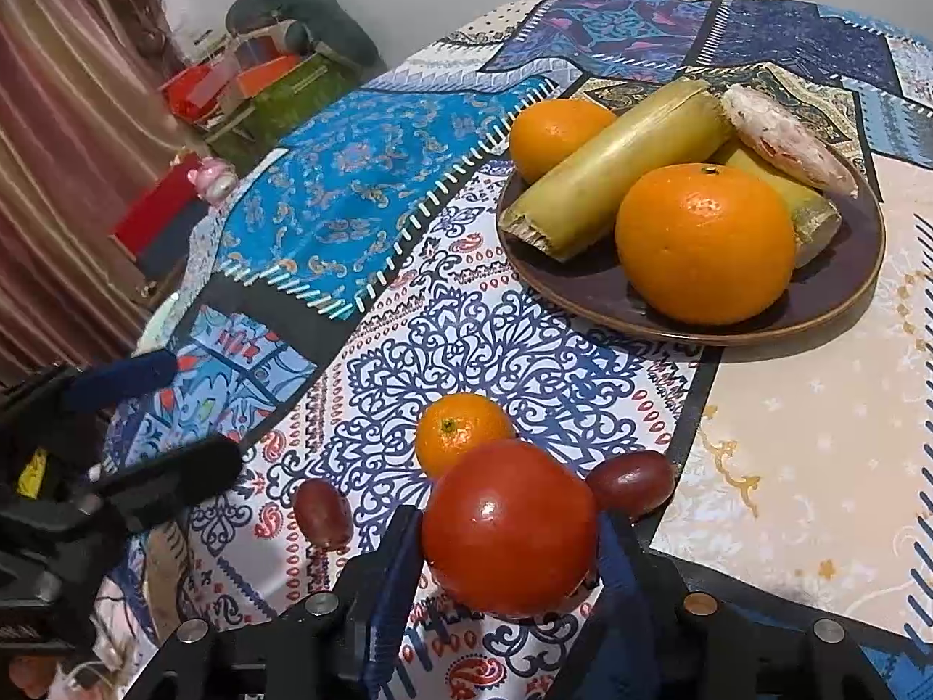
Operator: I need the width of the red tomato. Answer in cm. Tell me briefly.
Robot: Somewhere near 4.5 cm.
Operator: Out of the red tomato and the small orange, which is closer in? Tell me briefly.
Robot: The red tomato is closer.
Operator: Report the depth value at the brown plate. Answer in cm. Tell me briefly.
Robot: It's 13.2 cm away.
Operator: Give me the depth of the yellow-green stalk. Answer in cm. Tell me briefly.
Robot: 15.5 cm.
